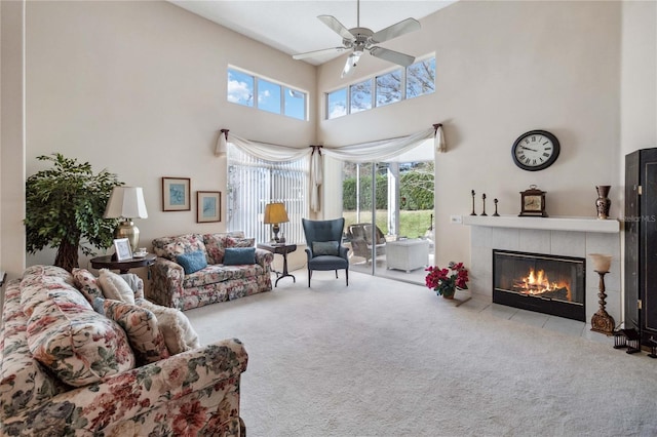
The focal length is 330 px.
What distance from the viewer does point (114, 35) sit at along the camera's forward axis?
4305 mm

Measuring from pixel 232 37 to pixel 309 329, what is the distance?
15.9 feet

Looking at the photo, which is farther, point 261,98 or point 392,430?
point 261,98

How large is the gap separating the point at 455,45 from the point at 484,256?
3.06 metres

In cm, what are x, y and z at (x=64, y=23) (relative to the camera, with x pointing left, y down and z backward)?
(315, -233, -393)

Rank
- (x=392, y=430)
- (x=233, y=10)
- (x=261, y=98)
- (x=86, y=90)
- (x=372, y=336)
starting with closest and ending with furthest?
(x=392, y=430) → (x=372, y=336) → (x=86, y=90) → (x=233, y=10) → (x=261, y=98)

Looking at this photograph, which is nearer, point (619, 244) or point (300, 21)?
point (619, 244)

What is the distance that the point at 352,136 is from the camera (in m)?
6.22

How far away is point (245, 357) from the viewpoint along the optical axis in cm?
163

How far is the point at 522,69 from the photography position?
4.18 m

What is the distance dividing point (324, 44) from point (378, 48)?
9.71ft

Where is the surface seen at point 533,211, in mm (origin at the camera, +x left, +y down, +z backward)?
(-2468, -80, -3977)

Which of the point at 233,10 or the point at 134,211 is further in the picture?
the point at 233,10

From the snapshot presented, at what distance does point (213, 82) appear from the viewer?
5.26 meters

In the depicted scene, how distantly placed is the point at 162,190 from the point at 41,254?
5.12ft

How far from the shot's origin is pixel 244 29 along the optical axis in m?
5.43

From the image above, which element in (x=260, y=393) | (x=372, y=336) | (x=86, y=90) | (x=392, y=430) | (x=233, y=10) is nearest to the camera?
(x=392, y=430)

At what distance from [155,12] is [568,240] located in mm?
6164

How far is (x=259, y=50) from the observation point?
5.86m

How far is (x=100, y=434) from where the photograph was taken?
1.22 meters

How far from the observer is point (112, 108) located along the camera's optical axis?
4.30 metres

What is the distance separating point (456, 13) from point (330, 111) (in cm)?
280

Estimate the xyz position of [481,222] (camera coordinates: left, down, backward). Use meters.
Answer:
(-2.00, 0.05, -4.29)
